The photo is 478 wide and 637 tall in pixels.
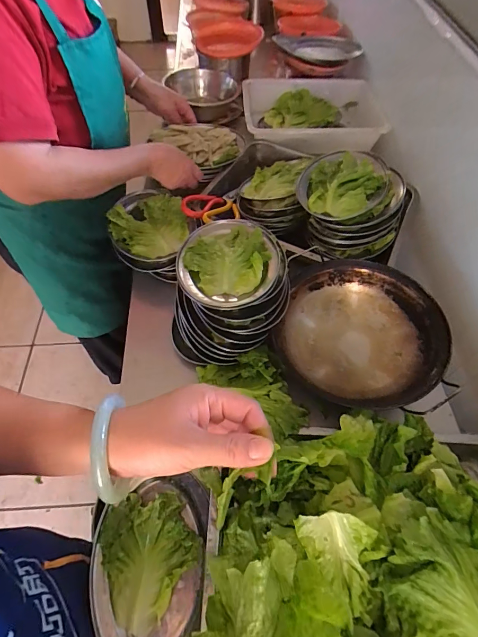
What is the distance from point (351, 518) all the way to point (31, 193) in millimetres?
598

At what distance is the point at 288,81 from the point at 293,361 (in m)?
0.807

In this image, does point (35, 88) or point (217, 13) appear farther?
point (217, 13)

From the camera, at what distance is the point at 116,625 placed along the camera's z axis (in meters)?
0.398

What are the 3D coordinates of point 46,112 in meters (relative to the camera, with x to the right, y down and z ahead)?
(-0.264, -0.283, 0.489)

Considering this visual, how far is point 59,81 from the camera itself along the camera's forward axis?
51.6 cm

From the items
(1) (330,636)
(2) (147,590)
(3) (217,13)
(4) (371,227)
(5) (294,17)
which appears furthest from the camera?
(5) (294,17)

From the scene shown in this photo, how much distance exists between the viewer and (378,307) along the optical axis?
23.89 inches

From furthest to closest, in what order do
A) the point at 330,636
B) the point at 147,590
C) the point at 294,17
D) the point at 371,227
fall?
the point at 294,17
the point at 371,227
the point at 147,590
the point at 330,636

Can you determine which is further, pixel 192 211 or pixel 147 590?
pixel 192 211

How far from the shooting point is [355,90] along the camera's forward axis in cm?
96.3

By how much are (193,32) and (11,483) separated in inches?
62.43

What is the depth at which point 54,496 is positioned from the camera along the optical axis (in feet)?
4.034

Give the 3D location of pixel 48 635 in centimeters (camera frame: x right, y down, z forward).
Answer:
(-16.1, 26.8, 30.2)

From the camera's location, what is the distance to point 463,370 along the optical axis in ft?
2.790

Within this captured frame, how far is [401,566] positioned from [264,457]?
24.0cm

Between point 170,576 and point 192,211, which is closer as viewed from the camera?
point 170,576

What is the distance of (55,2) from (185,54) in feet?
2.875

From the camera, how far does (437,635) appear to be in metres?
0.339

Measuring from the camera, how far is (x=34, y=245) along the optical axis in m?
0.717

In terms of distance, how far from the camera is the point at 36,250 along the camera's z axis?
2.390ft

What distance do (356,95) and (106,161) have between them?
2.419 feet

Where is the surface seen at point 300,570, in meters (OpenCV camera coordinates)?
(0.042, 0.171, 0.242)
